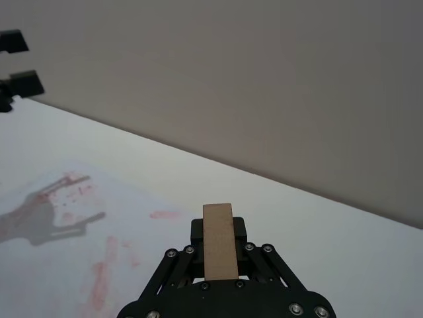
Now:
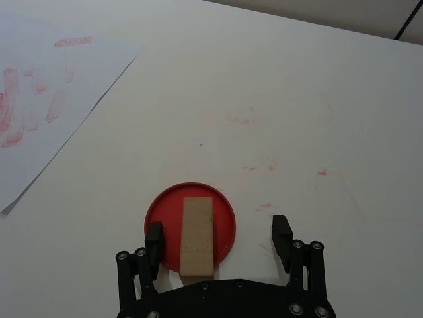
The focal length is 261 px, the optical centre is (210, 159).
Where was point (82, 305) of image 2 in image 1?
out of view
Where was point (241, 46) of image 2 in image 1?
[309, 234]
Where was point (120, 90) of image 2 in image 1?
hidden
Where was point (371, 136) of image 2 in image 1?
out of view
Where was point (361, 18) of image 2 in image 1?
out of view
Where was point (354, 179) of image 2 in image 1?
out of view
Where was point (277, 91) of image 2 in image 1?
[349, 294]
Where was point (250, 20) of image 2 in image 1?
[315, 207]
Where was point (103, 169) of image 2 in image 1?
out of view
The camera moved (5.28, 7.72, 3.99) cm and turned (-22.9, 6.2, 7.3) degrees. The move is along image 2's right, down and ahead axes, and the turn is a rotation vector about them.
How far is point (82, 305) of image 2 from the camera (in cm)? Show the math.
Match in image 1: out of view, so can't triangulate
Estimated depth ≈ 16.9 cm
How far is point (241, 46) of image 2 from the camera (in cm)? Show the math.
Match in image 1: (309, 234)
Lens distortion: small
Corrected for the turn = (309, 234) rotated by (22.9, -6.2, -7.3) degrees = (277, 116)
Disparity in y = 116 - 46 = 70 px
Pixels from centre = 116 - 159 = -43 px
Depth = (focal length · move down - pixels from centre · move ahead) / disparity = (261 · 7.72 - (-43) · 3.99) / 70 = (2014.92 - (-171.57)) / 70 = 2186.49 / 70 = 31.2 cm
